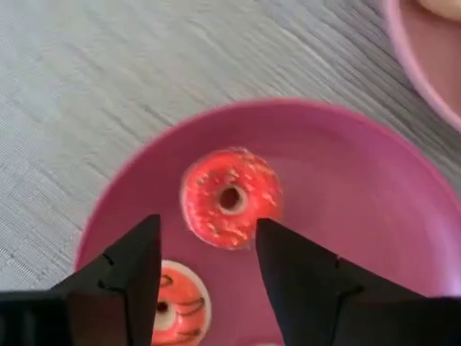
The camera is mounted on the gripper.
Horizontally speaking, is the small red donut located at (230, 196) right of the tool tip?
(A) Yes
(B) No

A

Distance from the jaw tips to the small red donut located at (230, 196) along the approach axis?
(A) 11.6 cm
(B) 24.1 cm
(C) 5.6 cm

C

